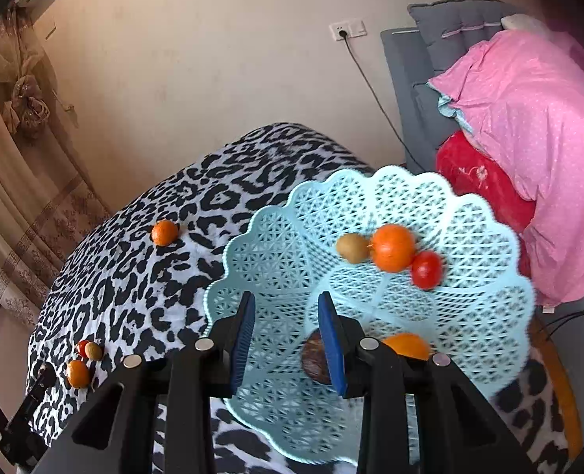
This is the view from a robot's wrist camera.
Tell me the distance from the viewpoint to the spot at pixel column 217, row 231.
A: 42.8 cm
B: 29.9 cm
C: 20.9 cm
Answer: B: 29.9 cm
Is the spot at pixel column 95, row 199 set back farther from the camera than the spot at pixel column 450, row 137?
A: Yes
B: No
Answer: A: Yes
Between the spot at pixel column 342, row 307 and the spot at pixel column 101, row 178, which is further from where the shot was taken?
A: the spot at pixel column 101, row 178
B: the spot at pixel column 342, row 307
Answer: A: the spot at pixel column 101, row 178
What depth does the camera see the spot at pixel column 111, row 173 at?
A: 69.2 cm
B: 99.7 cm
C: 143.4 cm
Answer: B: 99.7 cm
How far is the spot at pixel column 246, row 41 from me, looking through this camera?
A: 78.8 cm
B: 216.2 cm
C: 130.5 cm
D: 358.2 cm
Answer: A: 78.8 cm
